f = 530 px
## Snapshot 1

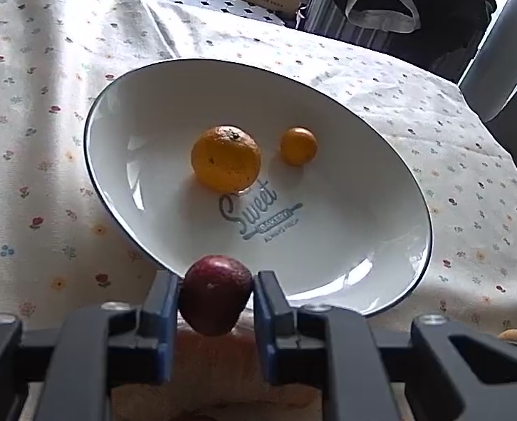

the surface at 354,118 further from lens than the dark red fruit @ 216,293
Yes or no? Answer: Yes
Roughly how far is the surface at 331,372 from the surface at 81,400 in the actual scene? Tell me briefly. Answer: Straight line: 0.038 meters.
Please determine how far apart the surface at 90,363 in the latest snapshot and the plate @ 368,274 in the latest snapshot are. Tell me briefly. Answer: That's roughly 0.234 meters.
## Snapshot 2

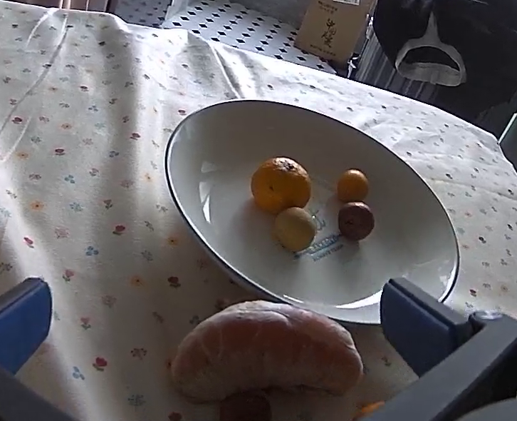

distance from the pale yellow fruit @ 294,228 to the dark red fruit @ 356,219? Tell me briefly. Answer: It comes to 0.052 meters.
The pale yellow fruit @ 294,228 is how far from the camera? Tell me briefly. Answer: I'd say 0.339 meters.
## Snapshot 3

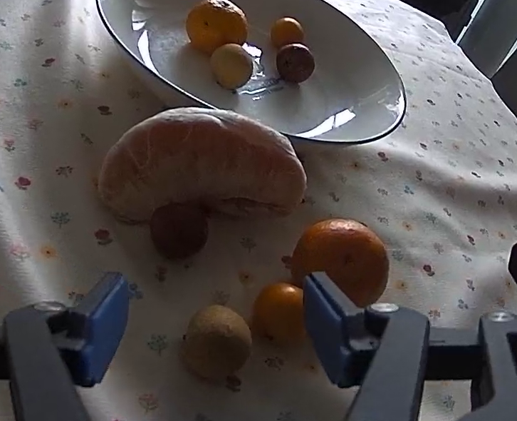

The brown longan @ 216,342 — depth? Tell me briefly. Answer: It's about 0.190 meters away.
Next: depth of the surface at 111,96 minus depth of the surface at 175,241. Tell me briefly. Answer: Estimated 0.061 meters.
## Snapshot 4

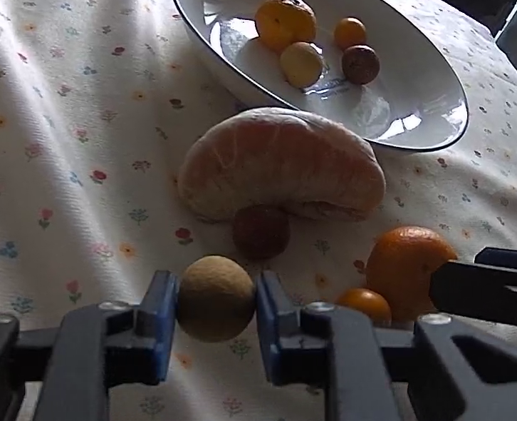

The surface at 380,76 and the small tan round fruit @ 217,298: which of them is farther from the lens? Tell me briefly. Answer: My answer is the surface at 380,76.
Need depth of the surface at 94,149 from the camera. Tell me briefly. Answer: 0.234 meters or so.
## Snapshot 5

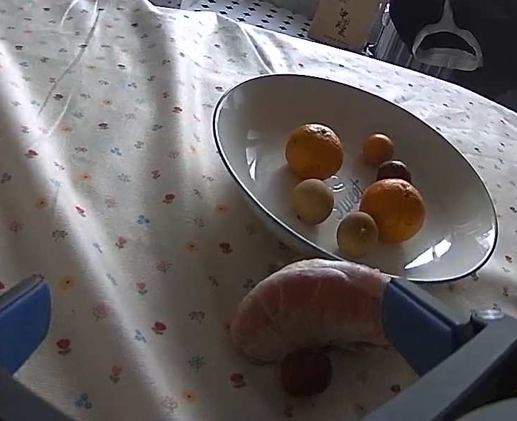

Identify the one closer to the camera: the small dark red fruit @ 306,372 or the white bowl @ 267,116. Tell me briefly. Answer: The small dark red fruit is nearer.
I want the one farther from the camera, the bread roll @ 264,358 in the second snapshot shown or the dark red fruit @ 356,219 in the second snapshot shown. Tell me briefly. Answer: The dark red fruit, it's more distant.
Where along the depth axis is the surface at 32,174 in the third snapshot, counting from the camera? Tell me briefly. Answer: I'd say 0.228 meters.
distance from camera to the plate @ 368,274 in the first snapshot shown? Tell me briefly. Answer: Roughly 0.294 meters.
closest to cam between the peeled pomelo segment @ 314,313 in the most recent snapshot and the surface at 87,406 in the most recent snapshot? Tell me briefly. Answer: Closer: the surface at 87,406 in the most recent snapshot
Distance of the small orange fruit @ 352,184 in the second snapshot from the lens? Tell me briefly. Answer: Estimated at 0.397 meters.
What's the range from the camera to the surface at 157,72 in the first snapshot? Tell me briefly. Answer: About 0.326 meters.
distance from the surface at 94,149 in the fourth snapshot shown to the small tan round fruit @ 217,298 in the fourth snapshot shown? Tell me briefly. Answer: roughly 0.128 meters
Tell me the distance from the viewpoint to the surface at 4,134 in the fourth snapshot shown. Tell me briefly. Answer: It's roughly 0.206 meters from the lens.
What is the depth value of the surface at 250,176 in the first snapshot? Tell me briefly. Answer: 0.308 meters.
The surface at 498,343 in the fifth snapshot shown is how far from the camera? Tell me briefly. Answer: Approximately 0.087 meters.
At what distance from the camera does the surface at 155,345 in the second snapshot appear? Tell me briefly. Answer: Roughly 0.262 meters from the viewpoint.
